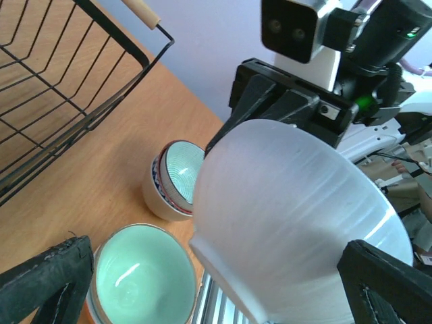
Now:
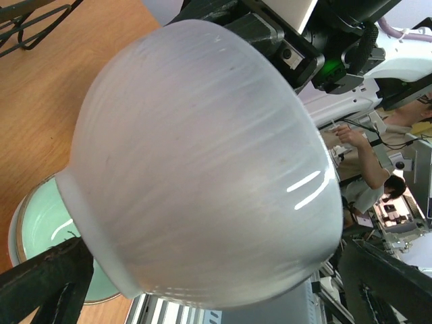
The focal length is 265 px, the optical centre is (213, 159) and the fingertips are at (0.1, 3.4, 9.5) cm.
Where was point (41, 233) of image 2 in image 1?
[108, 281]
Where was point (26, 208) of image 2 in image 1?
[98, 260]
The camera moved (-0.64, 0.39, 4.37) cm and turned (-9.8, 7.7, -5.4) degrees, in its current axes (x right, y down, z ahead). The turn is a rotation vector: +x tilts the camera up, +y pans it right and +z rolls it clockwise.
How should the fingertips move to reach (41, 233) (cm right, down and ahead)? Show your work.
In image 1: (108, 281)
Lens distortion: small
With the camera's turn undone = (108, 281) rotated by (9.8, -7.7, 5.4) degrees = (63, 224)
Disparity in x = 63 - 41 = 22 px
Pixels from centre = 63 - 213 = -150 px
Depth = (focal length * move right - pixels from centre * move ahead) / disparity = (265 * (-0.64) - (-150) * 4.37) / 22 = (-169.6 - (-655.5)) / 22 = 485.9 / 22 = 22.1 cm
Right of the camera ≈ -14.6 cm
Down from the camera ≈ 6.2 cm
Offset = (right, down, depth) - fingertips = (-14.6, 6.2, 22.1) - (0.1, 3.4, 9.5) = (-14.7, 2.8, 12.6) cm
If I closed now, would that point be between the fingertips? no
